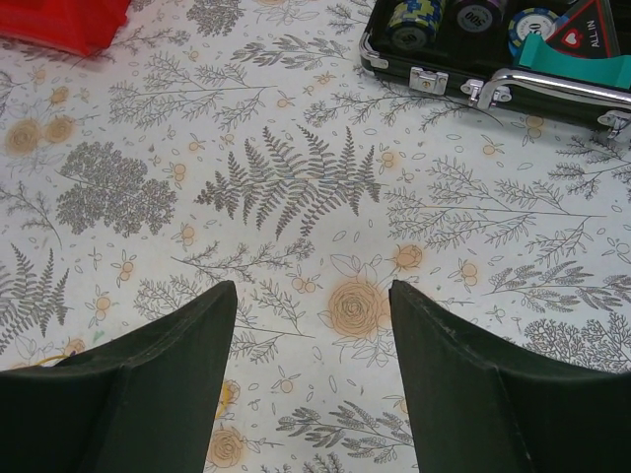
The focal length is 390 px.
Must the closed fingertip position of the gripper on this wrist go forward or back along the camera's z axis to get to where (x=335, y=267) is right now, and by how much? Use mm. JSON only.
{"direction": "forward", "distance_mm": 152}

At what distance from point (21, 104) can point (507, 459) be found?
0.50 meters

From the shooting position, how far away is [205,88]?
0.36 m

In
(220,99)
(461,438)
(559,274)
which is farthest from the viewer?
(220,99)

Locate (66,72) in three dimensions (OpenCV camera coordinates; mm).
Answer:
(-254, -172, 390)

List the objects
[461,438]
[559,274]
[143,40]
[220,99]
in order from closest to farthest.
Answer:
[461,438], [559,274], [220,99], [143,40]

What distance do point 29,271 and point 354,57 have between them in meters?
0.35

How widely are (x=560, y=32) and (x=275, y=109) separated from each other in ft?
0.76

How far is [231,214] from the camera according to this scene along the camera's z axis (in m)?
0.33

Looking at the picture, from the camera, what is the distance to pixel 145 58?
0.38 m

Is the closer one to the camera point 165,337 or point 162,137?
point 165,337

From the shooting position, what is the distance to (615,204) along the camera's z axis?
0.911 feet

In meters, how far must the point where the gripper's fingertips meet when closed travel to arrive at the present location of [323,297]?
0.15

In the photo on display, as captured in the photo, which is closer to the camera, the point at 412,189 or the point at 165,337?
the point at 165,337

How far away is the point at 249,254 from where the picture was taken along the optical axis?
315 mm

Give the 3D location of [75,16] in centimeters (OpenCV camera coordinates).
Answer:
(-21.2, -19.8, 33.8)

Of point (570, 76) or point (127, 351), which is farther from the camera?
point (570, 76)

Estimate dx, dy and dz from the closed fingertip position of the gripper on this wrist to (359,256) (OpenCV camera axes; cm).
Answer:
(3.5, -0.7, 15.1)

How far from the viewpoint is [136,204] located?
0.34 metres

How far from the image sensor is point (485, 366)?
6.9 cm

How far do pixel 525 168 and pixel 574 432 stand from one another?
288mm

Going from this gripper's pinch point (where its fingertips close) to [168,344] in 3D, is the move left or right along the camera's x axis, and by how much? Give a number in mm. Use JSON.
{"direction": "left", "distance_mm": 31}

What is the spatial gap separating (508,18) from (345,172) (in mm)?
172

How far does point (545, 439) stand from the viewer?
54mm

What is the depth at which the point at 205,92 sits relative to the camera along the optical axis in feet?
1.17

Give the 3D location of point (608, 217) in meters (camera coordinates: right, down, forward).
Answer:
(0.212, -0.017, 0.277)

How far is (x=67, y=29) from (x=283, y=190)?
0.25 metres
